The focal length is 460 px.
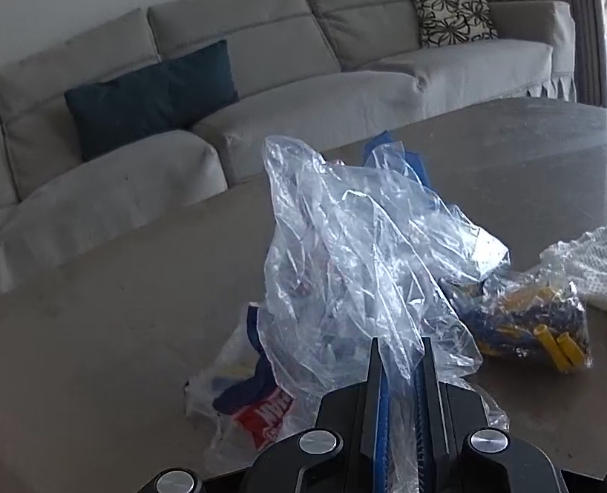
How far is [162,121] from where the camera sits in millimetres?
1554

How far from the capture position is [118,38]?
1.634 m

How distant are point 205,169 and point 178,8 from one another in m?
0.956

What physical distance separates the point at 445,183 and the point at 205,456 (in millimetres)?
421

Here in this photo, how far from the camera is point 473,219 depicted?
0.447 meters

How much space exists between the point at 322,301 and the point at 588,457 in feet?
0.588

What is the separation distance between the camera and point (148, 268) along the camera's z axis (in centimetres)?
55.5

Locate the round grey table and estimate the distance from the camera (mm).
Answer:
(97, 343), 430 mm

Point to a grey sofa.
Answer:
[308, 108]

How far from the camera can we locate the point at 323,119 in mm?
1365

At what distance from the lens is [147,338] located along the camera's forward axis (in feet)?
1.367

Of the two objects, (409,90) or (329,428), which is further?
(409,90)

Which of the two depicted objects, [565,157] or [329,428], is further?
[565,157]

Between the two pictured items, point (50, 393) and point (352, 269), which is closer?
point (352, 269)

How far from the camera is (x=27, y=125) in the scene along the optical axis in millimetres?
1503

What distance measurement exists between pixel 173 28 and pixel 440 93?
3.682ft

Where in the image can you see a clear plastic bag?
(350, 254)

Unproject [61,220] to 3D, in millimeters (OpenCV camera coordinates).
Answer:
(-674, -68, 1130)

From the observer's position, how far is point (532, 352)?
23.9 cm

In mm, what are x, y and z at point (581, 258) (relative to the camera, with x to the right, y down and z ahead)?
(216, 9, 310)
